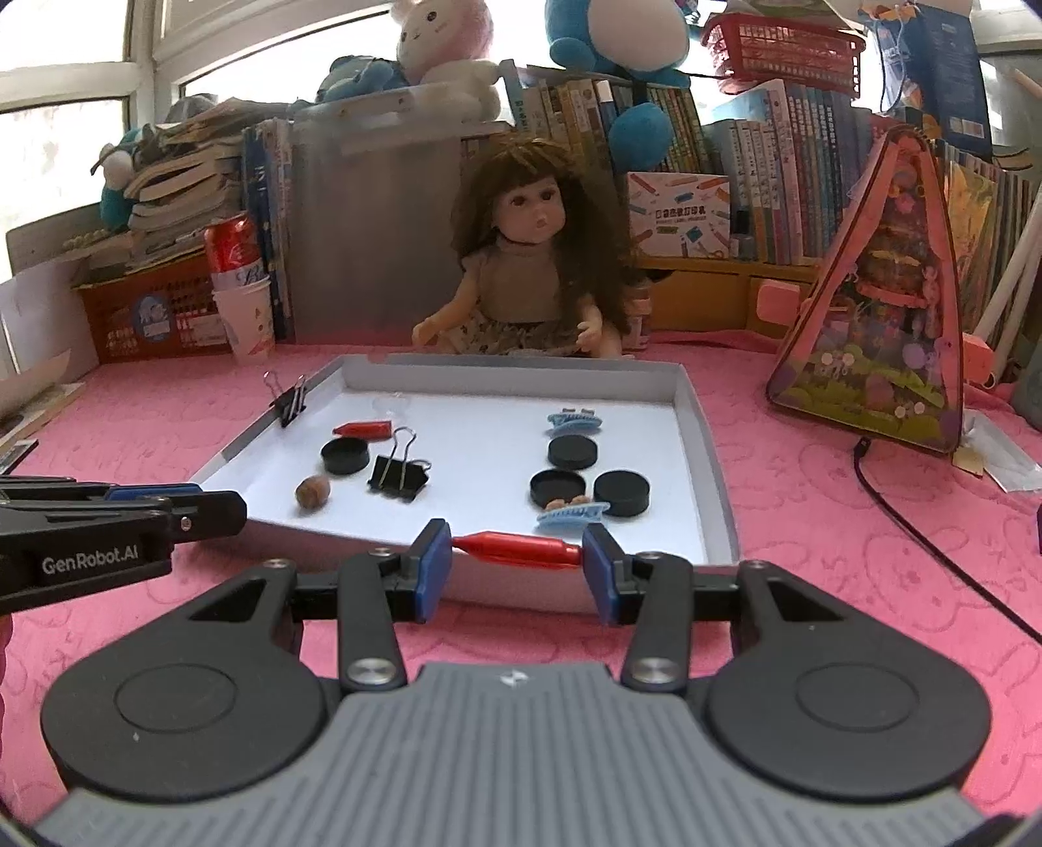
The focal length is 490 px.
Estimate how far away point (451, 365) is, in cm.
41.1
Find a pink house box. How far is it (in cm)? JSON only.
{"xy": [870, 357], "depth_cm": 30.9}
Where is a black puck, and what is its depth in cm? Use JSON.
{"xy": [624, 489], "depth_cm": 27.3}
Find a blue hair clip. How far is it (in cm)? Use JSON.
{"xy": [570, 419], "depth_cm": 34.6}
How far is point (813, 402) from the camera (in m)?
0.345
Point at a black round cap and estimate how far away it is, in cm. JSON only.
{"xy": [345, 457], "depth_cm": 31.1}
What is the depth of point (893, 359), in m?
0.297
